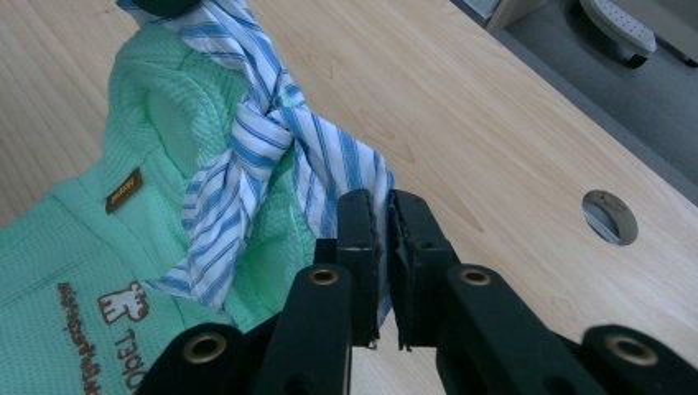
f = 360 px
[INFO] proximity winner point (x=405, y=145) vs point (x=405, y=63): point (x=405, y=145)
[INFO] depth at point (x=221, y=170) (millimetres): 111
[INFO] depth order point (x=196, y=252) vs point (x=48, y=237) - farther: point (x=48, y=237)
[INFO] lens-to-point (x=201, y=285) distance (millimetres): 109
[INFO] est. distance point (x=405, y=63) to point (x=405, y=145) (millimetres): 90
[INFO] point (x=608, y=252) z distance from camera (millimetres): 265
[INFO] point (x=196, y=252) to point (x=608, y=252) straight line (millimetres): 289
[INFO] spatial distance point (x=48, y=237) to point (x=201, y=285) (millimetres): 147
